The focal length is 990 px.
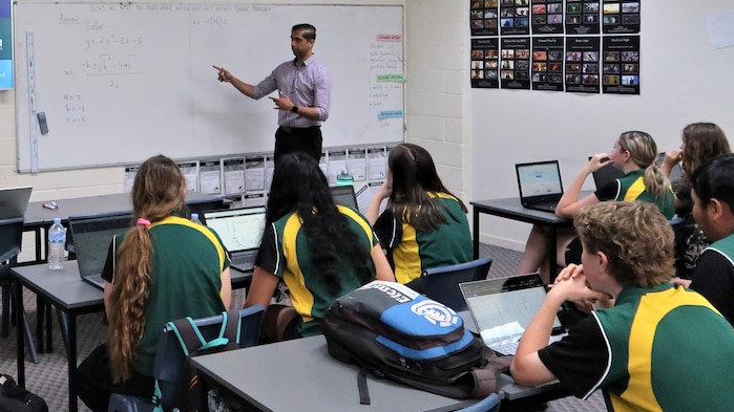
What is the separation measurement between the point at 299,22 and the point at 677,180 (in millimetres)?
3170

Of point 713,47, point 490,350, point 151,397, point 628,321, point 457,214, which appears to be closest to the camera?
point 628,321

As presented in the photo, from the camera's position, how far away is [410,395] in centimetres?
229

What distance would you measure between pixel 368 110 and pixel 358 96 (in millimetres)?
142

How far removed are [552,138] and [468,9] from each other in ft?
4.07

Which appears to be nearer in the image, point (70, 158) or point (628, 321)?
point (628, 321)

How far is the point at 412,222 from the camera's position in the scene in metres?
3.89

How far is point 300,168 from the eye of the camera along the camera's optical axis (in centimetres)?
322

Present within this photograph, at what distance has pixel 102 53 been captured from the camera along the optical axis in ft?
21.0

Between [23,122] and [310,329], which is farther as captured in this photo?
[23,122]

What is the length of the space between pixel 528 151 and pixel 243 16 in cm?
226

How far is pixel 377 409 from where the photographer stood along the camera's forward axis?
220 centimetres

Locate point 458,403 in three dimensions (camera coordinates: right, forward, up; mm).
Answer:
(209, 2268, -453)

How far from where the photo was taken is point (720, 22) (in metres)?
5.77

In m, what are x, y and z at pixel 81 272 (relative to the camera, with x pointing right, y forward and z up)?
(-1.07, 3.67, -0.25)

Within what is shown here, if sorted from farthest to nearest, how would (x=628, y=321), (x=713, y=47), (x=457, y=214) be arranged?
(x=713, y=47)
(x=457, y=214)
(x=628, y=321)

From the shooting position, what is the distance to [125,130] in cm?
657

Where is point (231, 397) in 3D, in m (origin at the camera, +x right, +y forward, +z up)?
(-0.33, 2.41, -0.47)

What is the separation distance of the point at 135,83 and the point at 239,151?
92 centimetres

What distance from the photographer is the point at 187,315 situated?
10.2 ft

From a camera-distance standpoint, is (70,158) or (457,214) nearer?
(457,214)

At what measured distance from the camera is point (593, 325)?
6.98 feet

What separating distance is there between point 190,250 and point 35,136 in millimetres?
3584
